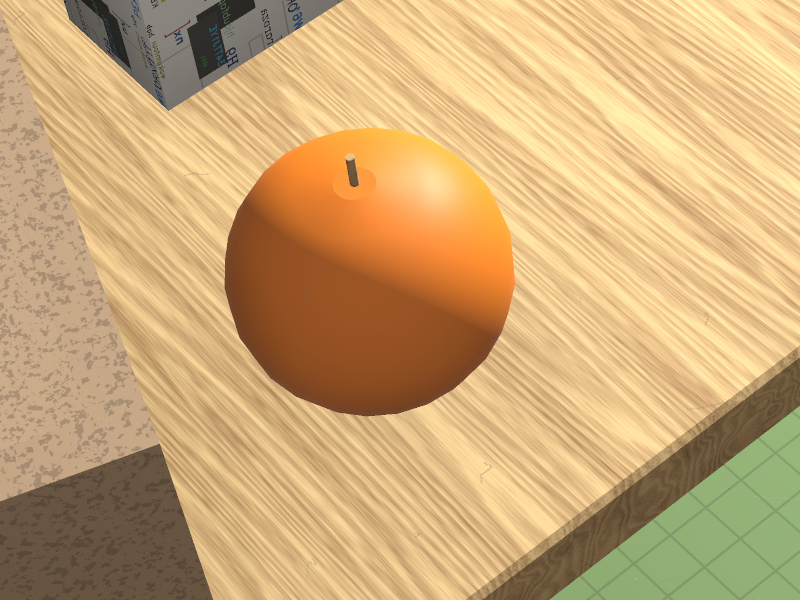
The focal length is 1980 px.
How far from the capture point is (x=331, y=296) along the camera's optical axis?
0.503 m

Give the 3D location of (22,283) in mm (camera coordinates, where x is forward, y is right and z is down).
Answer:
(594, -113, -5)

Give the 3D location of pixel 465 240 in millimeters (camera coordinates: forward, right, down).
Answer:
(512, 17, -15)

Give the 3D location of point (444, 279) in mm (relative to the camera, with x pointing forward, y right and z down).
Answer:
(506, 11, -5)

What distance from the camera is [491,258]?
1.699 ft

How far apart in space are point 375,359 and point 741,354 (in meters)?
0.113

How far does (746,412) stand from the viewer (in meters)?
0.555

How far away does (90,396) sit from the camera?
0.419 m

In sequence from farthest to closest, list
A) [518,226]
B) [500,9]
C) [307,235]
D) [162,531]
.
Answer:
[500,9], [518,226], [307,235], [162,531]

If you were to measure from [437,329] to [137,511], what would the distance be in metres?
0.114

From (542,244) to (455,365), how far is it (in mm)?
80

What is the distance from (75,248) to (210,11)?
0.194 m

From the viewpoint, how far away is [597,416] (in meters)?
0.548

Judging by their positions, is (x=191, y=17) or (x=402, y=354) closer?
(x=402, y=354)

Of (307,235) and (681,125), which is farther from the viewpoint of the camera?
(681,125)

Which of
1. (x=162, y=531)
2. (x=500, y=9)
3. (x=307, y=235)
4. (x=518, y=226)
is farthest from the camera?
(x=500, y=9)

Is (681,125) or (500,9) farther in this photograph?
(500,9)

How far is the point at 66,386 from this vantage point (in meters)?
0.568

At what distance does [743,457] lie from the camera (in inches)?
53.71

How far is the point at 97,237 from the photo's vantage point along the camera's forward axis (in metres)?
0.606

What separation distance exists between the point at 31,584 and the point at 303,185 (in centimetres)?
13.7

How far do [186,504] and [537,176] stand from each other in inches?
5.93

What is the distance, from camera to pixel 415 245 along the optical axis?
0.504 metres
